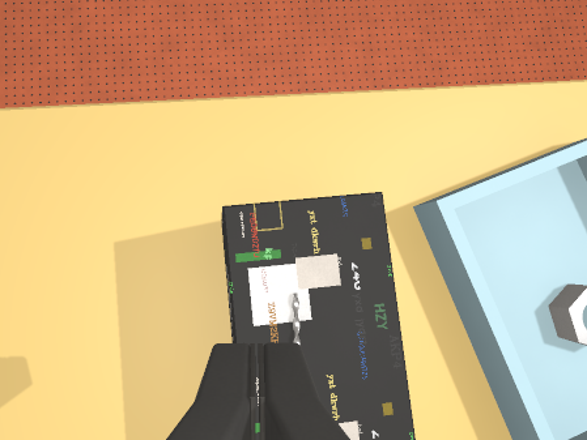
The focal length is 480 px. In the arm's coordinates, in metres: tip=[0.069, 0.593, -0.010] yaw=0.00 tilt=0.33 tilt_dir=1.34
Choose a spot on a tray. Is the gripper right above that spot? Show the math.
Tray: pixel (523, 280)
Where the gripper would land: (242, 326)
Error right in the picture ~ 0.171 m
Error up in the picture ~ 0.011 m
Picture right, in the arm's axes = (cos(yaw), sin(yaw)) = (cos(0.00), sin(0.00)) = (1.000, 0.000)
Picture up, in the arm's axes = (-sin(yaw), cos(yaw)) = (0.000, 1.000)
Move = error right * picture right + error up * picture up = 0.171 * (1.000, 0.000) + 0.011 * (0.000, 1.000) = (0.171, 0.011) m
Goal = tip + move = (0.069, 0.593) + (0.171, 0.011) = (0.240, 0.604) m
Length of the move = sqrt(0.171**2 + 0.011**2) = 0.171 m
Lined up (within 0.02 m)? 0.171 >= 0.02, so no
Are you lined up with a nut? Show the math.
Nut: pixel (570, 314)
Where the gripper would land: (242, 326)
Error right in the picture ~ 0.185 m
Error up in the picture ~ -0.007 m, after correcting for the viewing angle (in raw pixels, the point is above the landing spot)
Picture right, in the arm's axes = (cos(yaw), sin(yaw)) = (cos(0.00), sin(0.00)) = (1.000, 0.000)
Picture up, in the arm's axes = (-sin(yaw), cos(yaw)) = (0.000, 1.000)
Move = error right * picture right + error up * picture up = 0.185 * (1.000, 0.000) + (-0.007) * (0.000, 1.000) = (0.185, -0.007) m
Goal = tip + move = (0.069, 0.593) + (0.185, -0.007) = (0.254, 0.586) m
Length of the move = sqrt(0.185**2 + (-0.007)**2) = 0.185 m
Lined up (within 0.02 m)? 0.185 >= 0.02, so no
